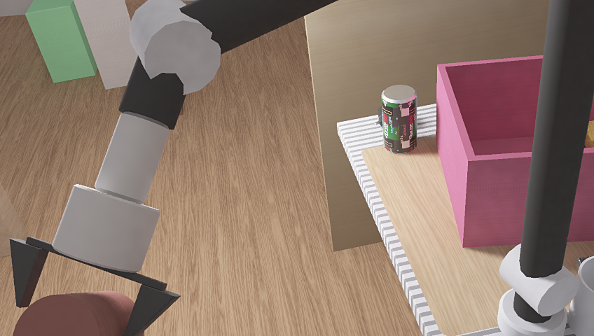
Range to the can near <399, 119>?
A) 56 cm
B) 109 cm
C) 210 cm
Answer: B
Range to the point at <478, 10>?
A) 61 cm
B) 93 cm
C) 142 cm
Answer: C
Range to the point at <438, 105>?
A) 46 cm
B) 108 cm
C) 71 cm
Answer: B
